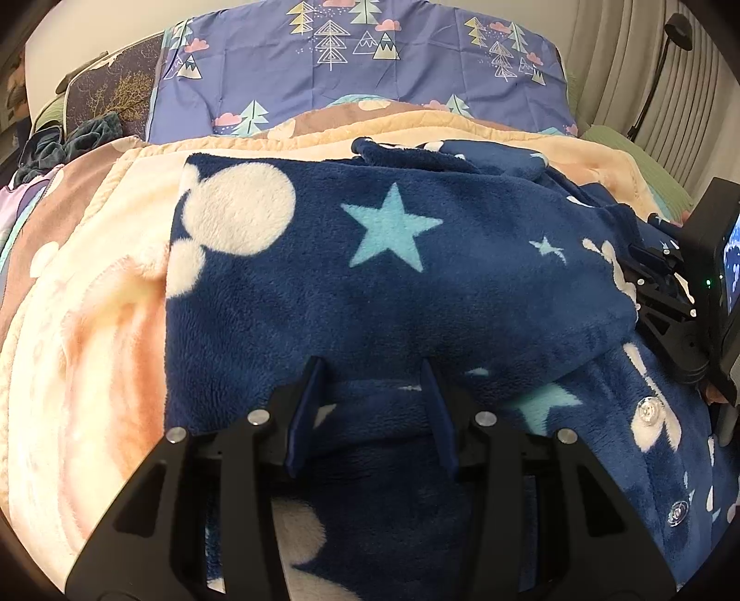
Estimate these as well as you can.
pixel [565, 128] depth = 748 mm
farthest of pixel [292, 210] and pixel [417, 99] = pixel [417, 99]
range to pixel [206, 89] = 543 mm
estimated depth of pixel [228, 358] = 99 mm
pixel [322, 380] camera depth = 101 mm
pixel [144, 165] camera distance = 318 mm
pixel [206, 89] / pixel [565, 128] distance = 1225 mm
